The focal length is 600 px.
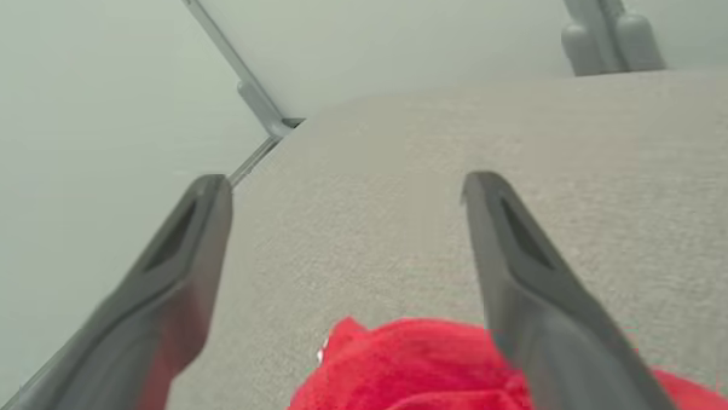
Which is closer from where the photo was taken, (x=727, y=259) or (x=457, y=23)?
(x=727, y=259)

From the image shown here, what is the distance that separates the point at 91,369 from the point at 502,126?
0.428m

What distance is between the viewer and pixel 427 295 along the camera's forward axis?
366 millimetres

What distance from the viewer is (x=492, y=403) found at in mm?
188

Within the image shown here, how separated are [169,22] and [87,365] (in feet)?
4.000

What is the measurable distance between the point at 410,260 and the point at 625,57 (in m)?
0.425

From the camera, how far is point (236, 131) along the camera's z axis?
1.296m

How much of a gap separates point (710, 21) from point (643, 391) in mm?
639

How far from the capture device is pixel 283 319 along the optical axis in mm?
440

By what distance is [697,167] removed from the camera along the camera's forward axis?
33.0cm

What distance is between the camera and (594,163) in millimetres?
376

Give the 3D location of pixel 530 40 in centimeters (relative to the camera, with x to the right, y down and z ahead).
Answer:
(20.9, -20.5, 74.1)

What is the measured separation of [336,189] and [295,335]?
16.1 centimetres

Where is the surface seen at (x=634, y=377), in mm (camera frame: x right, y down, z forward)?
(31, 20, 73)

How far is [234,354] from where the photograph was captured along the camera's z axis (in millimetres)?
449

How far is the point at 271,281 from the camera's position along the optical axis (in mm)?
490

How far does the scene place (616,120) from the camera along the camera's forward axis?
1.313 ft

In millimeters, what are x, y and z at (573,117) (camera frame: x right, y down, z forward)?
(149, -62, 426)

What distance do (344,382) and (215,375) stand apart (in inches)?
10.22
